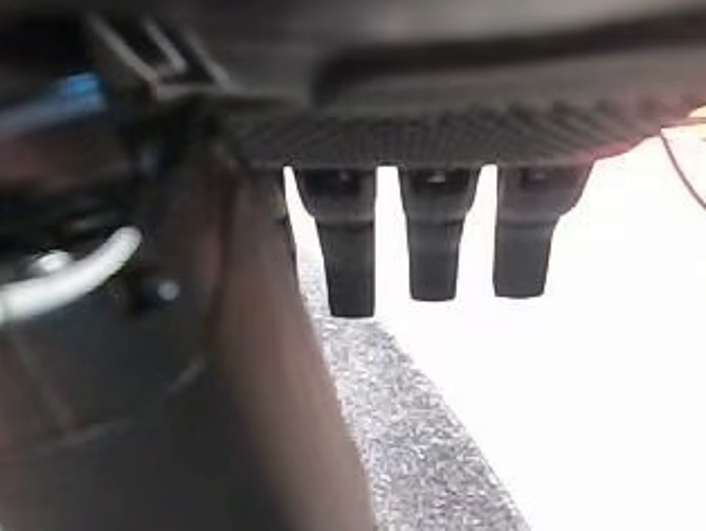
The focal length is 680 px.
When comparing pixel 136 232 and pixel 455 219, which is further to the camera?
pixel 455 219

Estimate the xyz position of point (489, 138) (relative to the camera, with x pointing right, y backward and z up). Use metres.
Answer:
(0.013, -0.067, 0.012)

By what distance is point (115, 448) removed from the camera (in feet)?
0.196

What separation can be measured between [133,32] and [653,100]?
0.142 feet

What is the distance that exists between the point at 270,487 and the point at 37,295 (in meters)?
0.030

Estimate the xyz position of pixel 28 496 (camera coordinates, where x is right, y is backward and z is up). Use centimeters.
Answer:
(-2.9, -6.0, -2.1)

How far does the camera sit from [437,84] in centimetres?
5.8

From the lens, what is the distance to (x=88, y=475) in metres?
0.060

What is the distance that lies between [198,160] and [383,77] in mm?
17

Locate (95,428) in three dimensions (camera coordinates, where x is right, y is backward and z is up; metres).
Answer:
(-0.022, -0.058, -0.014)

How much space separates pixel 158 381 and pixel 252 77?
2.7cm

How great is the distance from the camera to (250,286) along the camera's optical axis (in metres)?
0.067

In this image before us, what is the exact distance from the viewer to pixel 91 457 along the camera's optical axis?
0.194 ft

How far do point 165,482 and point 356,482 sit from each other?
3.3 cm

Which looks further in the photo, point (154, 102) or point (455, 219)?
point (455, 219)

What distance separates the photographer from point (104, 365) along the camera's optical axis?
57mm

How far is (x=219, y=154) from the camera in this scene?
0.204 ft

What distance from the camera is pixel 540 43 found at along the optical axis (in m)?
0.055

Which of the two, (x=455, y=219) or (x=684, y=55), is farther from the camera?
(x=455, y=219)

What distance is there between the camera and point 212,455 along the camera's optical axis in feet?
0.209

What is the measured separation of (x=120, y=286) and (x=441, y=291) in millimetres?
99
